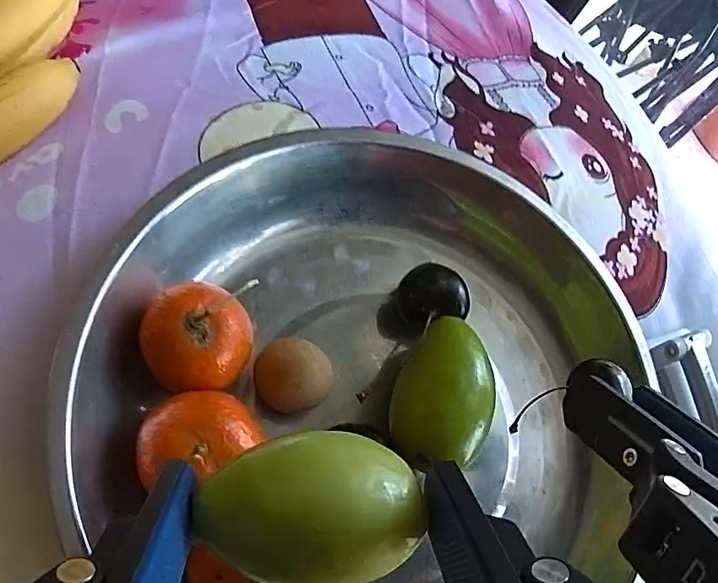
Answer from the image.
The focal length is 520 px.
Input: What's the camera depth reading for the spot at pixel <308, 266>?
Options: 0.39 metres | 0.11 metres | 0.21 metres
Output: 0.21 metres
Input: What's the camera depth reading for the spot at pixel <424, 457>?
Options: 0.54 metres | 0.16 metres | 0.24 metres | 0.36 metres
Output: 0.16 metres
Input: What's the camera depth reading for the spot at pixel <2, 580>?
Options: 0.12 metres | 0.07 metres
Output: 0.12 metres
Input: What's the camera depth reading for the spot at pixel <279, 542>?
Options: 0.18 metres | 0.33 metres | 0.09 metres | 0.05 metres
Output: 0.09 metres
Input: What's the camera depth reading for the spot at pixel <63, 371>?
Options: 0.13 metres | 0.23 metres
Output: 0.13 metres
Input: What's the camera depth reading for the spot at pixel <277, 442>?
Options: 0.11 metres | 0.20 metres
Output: 0.11 metres
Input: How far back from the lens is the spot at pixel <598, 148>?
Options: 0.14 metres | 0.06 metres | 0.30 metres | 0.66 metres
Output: 0.30 metres
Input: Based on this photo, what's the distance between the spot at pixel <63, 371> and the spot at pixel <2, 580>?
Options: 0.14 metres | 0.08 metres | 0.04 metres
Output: 0.08 metres
